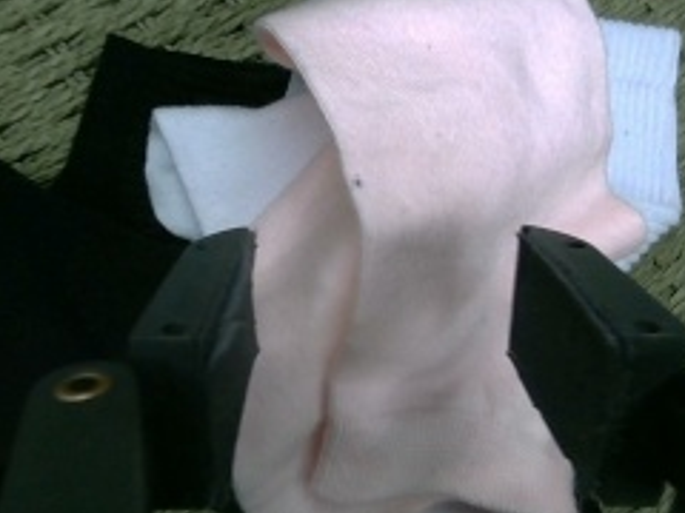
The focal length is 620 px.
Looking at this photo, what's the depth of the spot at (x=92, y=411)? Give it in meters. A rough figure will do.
0.06 m, roughly.

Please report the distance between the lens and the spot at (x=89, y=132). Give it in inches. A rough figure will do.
Roughly 6 in from the viewpoint.

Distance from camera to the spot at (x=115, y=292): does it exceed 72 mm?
yes

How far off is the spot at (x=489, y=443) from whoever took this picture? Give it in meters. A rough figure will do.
Roughly 0.13 m.

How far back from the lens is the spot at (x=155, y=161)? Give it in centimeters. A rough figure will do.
That's 16 cm.

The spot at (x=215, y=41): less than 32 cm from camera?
yes

